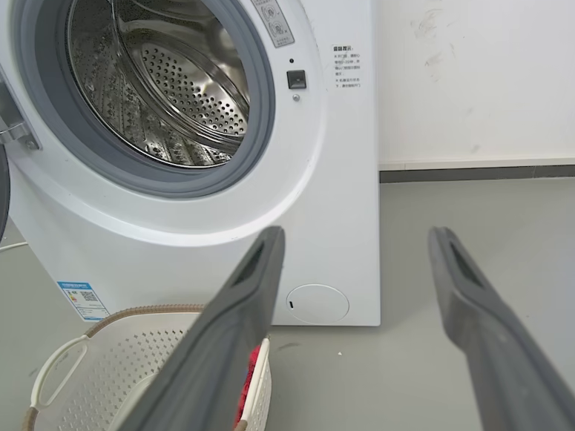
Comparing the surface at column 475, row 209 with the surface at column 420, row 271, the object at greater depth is the surface at column 475, row 209.
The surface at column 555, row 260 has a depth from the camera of 29.4 inches.
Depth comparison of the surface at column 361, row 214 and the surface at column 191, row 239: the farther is the surface at column 191, row 239.
